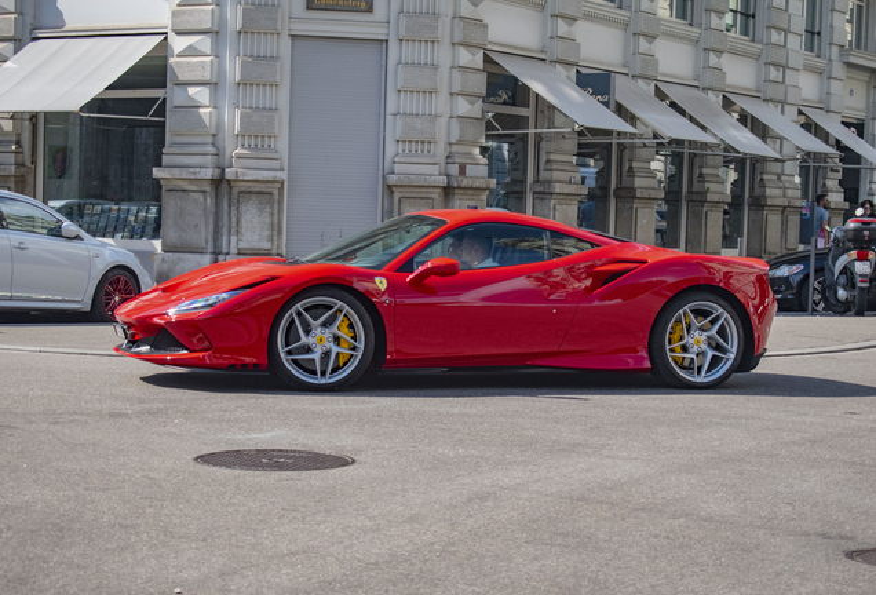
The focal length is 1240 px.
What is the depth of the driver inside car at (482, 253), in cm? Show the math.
Edge pixels: (460, 259), (494, 259)
Actual size ≈ 22.8 cm
Apparent size = 494 - 460 = 34 px
Distance from the camera = focal length × actual size / apparent size = 1240 × 22.8 / 34 = 831.5 cm
